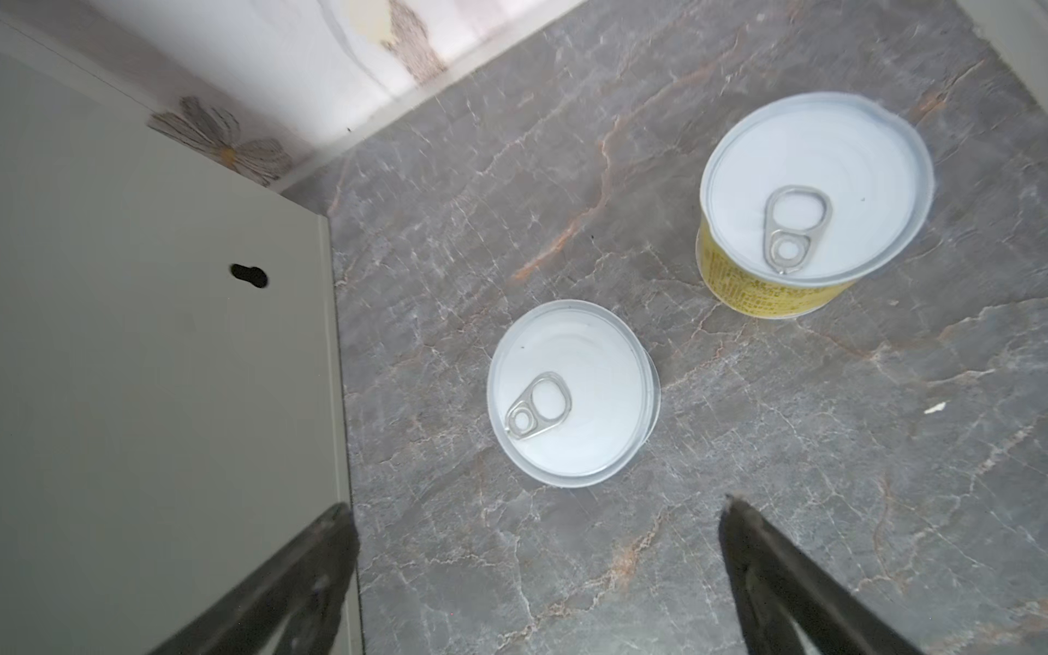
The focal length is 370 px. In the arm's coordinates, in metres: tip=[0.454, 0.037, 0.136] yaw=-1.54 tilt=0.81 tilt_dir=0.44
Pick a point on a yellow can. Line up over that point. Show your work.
Yellow can: at (816, 192)
Going straight down, the gripper lands at: (598, 482)
Offset right in the picture ≈ 0.092 m
Offset up in the picture ≈ 0.103 m
Picture right, in the arm's axes = (cos(yaw), sin(yaw)) = (cos(-1.54), sin(-1.54)) = (0.031, -1.000)
Picture up, in the arm's axes = (-sin(yaw), cos(yaw)) = (1.000, 0.031)
Move = offset right × picture right + offset up × picture up = 0.092 × (0.031, -1.000) + 0.103 × (1.000, 0.031) = (0.106, -0.089) m
New position = tip + move = (0.454, 0.037) + (0.106, -0.089) = (0.560, -0.052) m
Distance to move = √(0.106² + (-0.089)²) = 0.138 m
Lined up before moving (within 0.02 m)? 0.138 ≥ 0.02, so no
